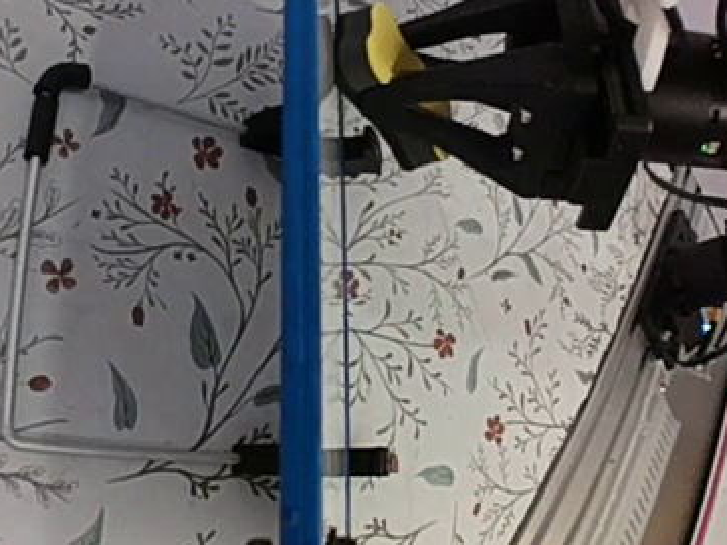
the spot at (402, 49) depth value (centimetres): 26
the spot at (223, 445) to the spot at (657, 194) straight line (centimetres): 56
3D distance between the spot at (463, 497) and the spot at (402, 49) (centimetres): 24
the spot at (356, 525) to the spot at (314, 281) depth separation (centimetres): 21
